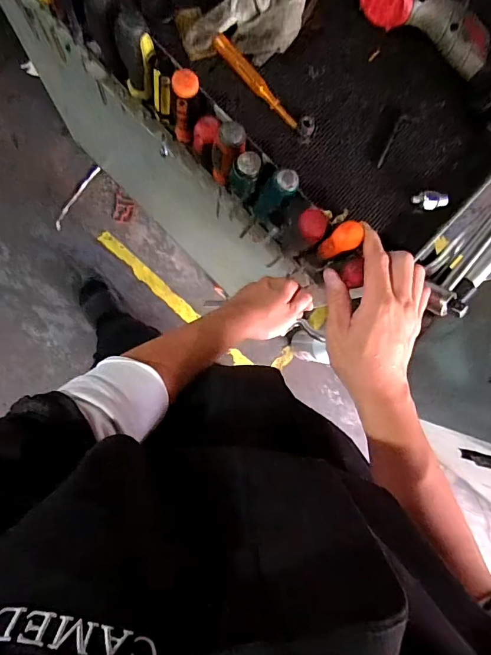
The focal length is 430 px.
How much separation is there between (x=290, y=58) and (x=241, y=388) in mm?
339

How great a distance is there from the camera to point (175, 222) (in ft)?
3.66

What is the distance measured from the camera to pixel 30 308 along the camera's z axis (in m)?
1.32

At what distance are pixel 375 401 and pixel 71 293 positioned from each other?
119.3 centimetres

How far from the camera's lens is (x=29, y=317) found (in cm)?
132.5

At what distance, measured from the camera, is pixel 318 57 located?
447 mm

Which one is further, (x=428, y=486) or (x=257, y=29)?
(x=257, y=29)

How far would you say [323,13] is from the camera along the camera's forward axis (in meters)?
0.45

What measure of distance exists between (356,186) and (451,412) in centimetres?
76.3

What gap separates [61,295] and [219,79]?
1078 mm

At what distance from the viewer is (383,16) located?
0.44 m

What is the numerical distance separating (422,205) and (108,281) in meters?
1.10

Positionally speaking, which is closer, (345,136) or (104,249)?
(345,136)

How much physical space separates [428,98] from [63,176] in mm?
1187

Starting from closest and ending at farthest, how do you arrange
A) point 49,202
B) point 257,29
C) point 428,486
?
point 428,486 → point 257,29 → point 49,202

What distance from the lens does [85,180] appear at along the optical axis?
1.35 meters

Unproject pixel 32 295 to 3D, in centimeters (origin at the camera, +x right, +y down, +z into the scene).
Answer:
(-65.2, -9.6, 131.9)

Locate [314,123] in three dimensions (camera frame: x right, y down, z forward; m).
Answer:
(0.070, -0.208, 0.439)

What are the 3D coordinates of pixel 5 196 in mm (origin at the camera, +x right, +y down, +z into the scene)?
(-722, -394, 1296)

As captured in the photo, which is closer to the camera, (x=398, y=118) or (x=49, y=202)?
(x=398, y=118)

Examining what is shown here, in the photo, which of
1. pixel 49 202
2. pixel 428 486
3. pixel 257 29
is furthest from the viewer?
pixel 49 202

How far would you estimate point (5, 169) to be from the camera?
1.30 m

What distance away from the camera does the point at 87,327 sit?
135.7cm
